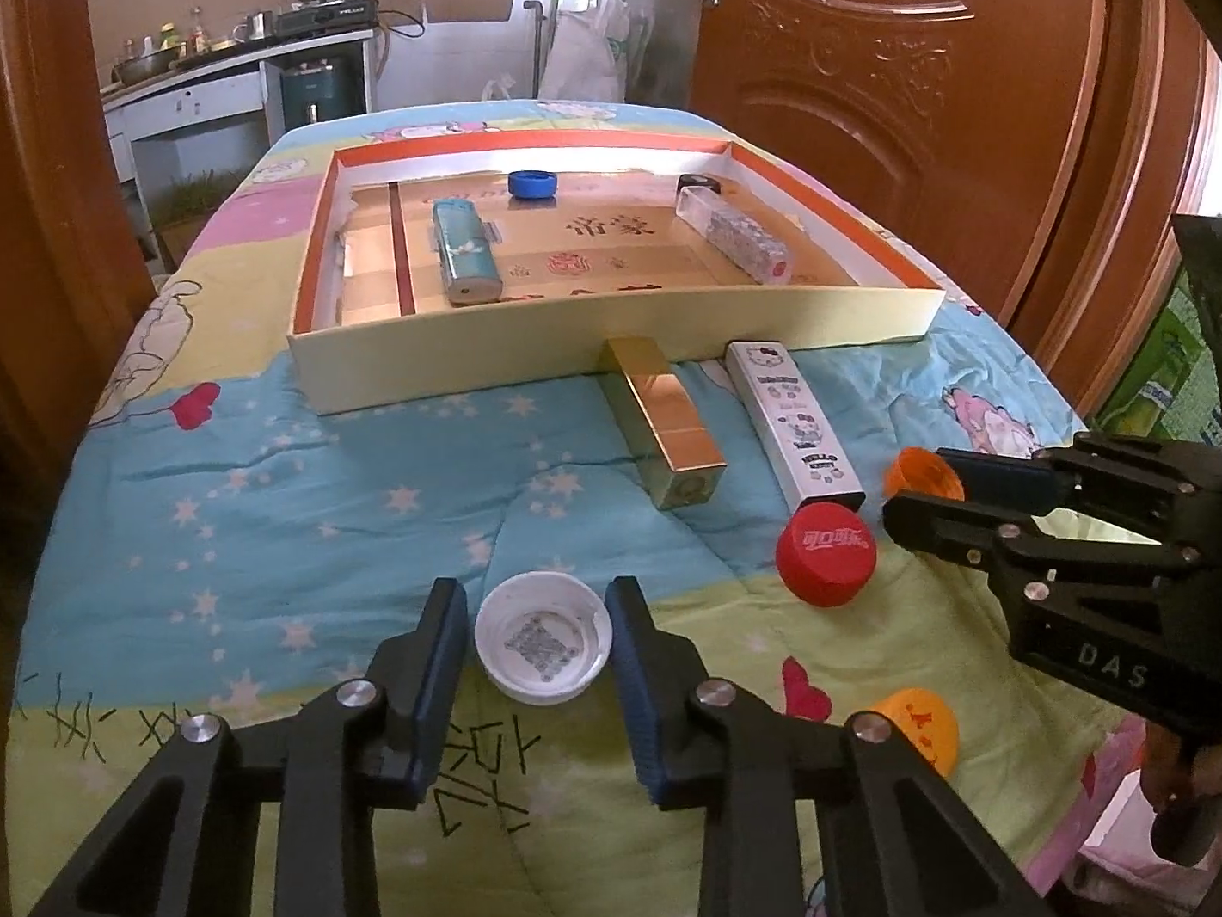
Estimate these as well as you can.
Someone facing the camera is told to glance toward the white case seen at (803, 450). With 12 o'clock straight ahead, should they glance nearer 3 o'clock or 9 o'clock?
9 o'clock
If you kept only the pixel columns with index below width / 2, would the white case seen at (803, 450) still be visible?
No
